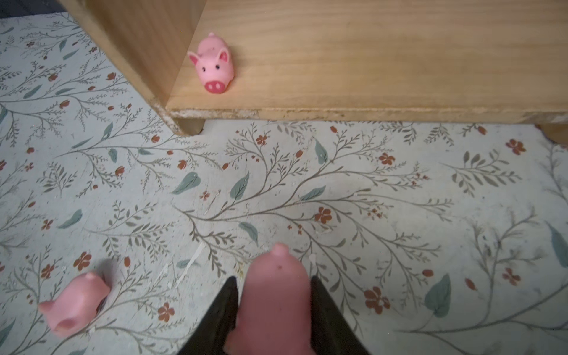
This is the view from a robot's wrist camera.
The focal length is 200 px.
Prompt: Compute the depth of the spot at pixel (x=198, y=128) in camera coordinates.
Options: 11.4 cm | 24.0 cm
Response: 24.0 cm

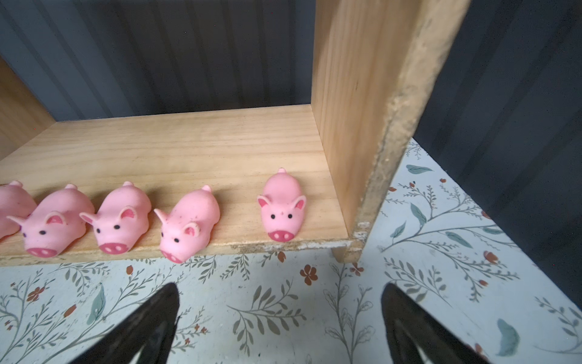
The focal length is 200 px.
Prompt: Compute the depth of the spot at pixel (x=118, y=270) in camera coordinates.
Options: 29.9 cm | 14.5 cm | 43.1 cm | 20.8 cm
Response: 20.8 cm

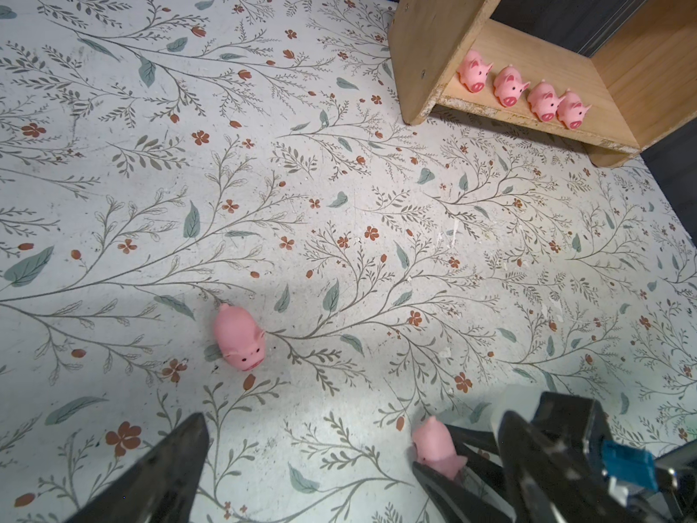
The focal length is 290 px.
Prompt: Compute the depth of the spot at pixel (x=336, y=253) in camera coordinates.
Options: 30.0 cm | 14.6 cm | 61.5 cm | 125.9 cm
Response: 30.0 cm

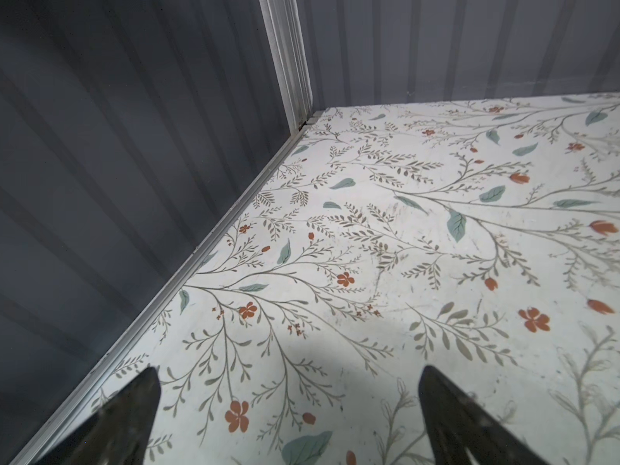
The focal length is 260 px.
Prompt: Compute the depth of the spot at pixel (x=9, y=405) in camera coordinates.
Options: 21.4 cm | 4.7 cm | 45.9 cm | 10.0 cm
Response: 21.4 cm

